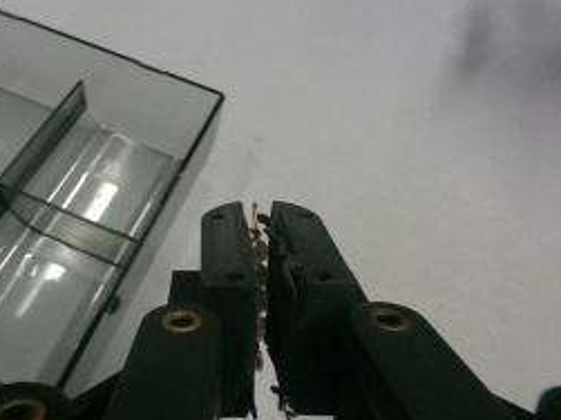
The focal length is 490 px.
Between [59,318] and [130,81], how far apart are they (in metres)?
0.096

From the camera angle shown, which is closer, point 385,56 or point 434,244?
point 434,244

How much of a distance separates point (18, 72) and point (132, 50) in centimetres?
6.5

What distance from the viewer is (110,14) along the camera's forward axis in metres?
0.260

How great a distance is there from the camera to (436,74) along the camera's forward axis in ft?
0.967

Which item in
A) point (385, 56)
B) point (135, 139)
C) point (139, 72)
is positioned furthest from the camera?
point (385, 56)

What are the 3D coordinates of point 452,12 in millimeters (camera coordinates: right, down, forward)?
(109, -127, 336)

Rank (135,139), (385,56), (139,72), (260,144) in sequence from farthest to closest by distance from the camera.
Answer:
1. (385,56)
2. (260,144)
3. (135,139)
4. (139,72)

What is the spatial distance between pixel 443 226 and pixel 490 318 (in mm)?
44

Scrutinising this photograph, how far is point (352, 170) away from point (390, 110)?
0.051 meters

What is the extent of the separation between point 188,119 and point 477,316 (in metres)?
0.144

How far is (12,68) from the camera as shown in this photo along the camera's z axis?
20.1 centimetres

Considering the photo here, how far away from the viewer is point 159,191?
203 millimetres

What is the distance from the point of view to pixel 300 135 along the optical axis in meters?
0.244

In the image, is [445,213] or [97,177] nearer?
[97,177]

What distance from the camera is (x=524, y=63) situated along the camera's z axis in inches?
12.62

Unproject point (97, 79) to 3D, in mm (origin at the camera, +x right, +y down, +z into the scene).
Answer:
(-75, -54, 192)

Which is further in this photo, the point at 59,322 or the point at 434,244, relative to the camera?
the point at 434,244

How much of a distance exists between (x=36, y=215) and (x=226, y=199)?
79 millimetres

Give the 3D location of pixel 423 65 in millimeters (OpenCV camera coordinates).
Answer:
(81, -83, 297)

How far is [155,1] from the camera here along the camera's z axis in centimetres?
27.5

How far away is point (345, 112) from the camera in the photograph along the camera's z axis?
260mm

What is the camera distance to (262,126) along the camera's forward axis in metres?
0.241
